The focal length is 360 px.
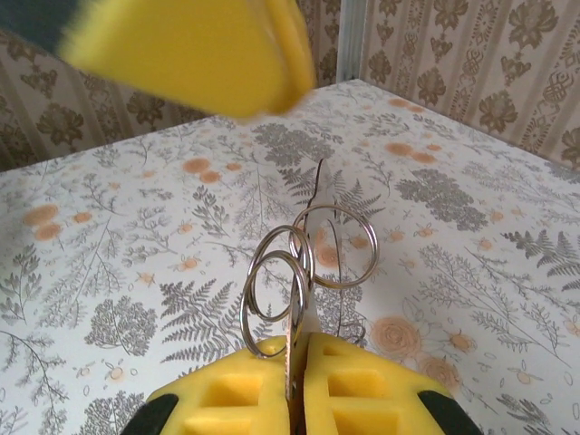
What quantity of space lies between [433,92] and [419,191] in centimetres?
32.7

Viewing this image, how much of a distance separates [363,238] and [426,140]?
26.4 centimetres

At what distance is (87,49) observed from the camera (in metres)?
0.059

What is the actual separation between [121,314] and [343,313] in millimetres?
201

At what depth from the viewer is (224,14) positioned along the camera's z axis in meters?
0.061

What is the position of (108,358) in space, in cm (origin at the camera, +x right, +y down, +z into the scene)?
(-15.2, 11.6, 28.9)

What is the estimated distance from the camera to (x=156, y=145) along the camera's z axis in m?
0.563

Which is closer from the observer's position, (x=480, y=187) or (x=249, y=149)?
(x=480, y=187)

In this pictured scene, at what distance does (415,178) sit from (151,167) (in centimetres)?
37.4

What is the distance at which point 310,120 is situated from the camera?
0.624 m

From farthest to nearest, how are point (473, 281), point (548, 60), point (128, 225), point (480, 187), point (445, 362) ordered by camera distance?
point (548, 60)
point (480, 187)
point (128, 225)
point (473, 281)
point (445, 362)

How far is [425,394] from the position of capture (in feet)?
0.203

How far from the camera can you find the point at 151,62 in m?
0.062

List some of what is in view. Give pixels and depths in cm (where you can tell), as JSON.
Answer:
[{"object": "keyring", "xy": [304, 263]}, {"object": "bench", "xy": [136, 208], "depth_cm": 43.8}]

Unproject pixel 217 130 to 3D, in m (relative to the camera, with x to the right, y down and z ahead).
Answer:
(-0.126, -0.146, 0.598)

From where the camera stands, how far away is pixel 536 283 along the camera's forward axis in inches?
13.43

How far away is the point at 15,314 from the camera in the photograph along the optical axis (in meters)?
0.322

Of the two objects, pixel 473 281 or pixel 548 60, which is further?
pixel 548 60
